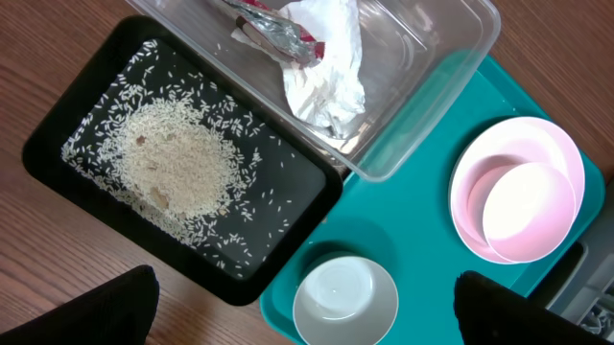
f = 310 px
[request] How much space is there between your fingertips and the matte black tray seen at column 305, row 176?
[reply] Looks like 27.1 cm.
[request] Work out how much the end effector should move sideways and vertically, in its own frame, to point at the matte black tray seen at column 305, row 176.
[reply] You'd move 0.3 cm to the left and 9.2 cm down.
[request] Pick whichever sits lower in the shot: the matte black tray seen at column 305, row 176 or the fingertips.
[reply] In the shot, the fingertips appear lower than the matte black tray seen at column 305, row 176.
